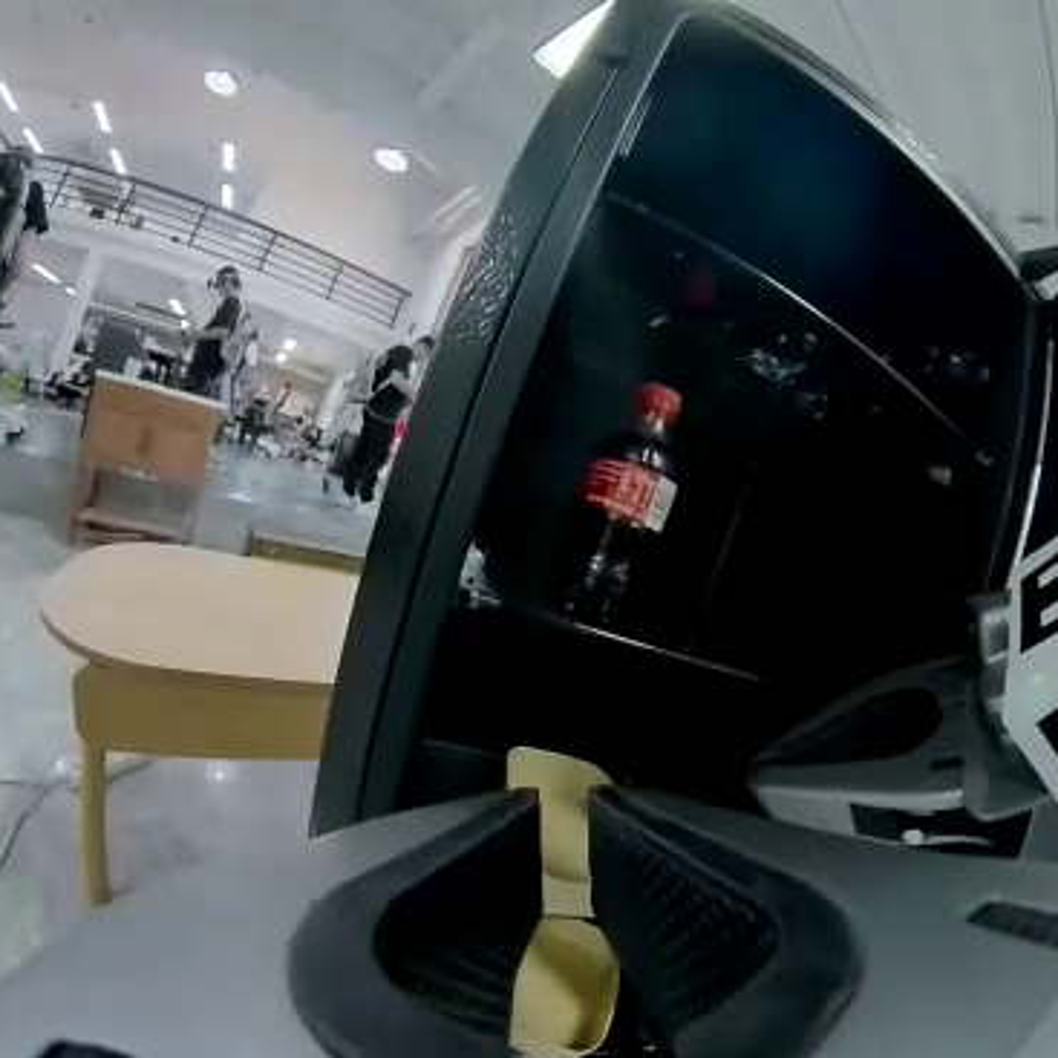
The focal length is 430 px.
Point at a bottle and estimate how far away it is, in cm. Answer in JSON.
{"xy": [627, 491], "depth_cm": 25.0}
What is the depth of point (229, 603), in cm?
56.7
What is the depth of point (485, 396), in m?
0.143
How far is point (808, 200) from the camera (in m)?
0.204
